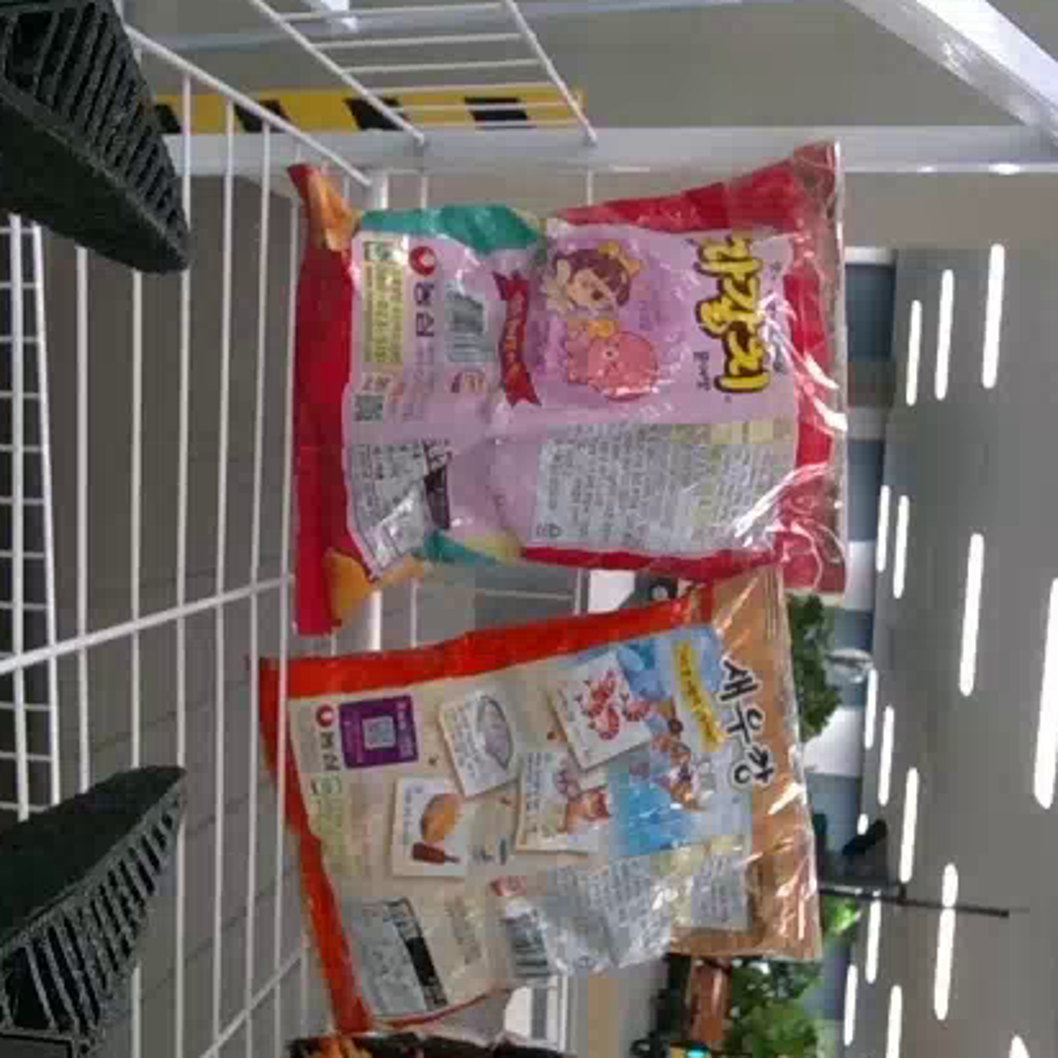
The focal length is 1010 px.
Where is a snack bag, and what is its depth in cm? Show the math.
Location: (527, 802)
Edges: (302, 845), (801, 760)
Apparent span = sqrt((801 - 302)^2 + (845 - 760)^2) = 506 px
Actual span ≈ 20.2 cm
Distance = focal length * actual span / apparent span = 1010 * 20.2 / 506 = 40.3 cm
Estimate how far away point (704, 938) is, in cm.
42.2
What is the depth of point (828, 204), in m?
0.395
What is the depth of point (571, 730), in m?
0.391
